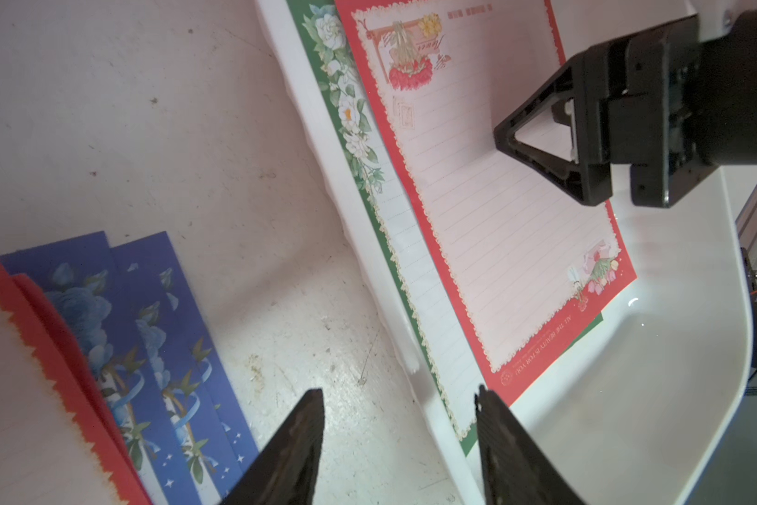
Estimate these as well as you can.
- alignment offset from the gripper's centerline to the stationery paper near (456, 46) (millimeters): right: 37 / up: 98
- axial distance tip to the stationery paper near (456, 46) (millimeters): 164
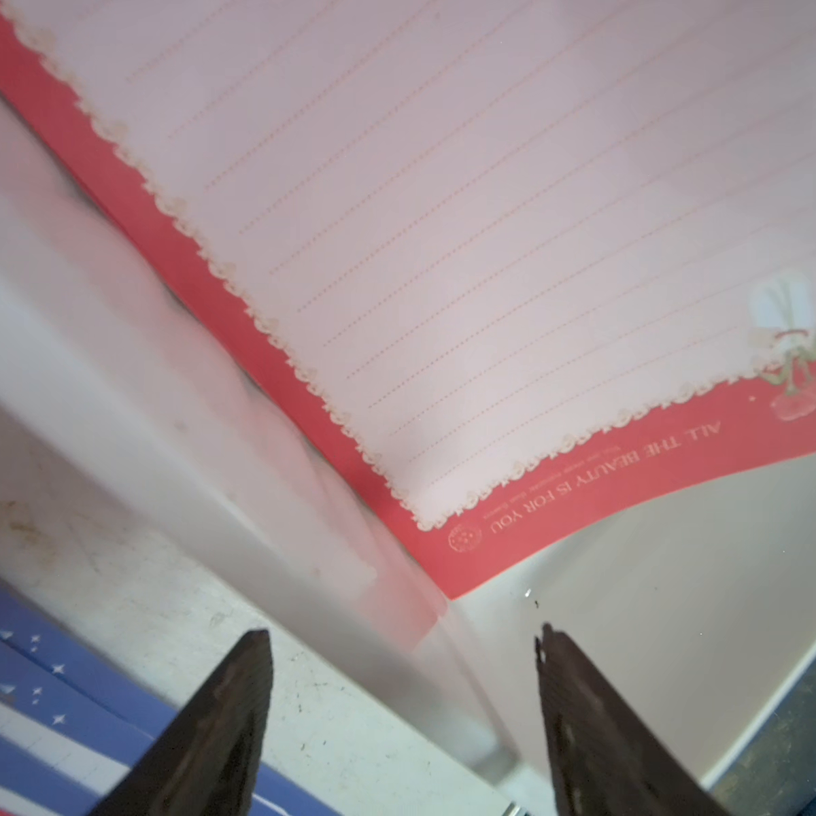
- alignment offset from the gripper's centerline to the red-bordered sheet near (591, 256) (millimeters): right: 48 / up: 66
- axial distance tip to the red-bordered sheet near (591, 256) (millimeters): 56
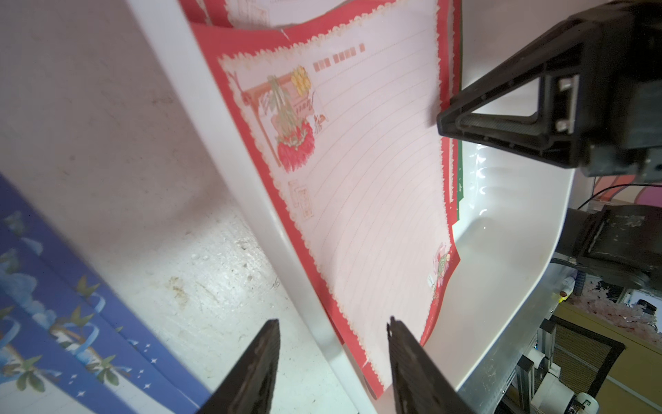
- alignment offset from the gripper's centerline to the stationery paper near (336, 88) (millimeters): right: 2 / up: 84
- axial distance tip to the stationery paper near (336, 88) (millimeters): 69
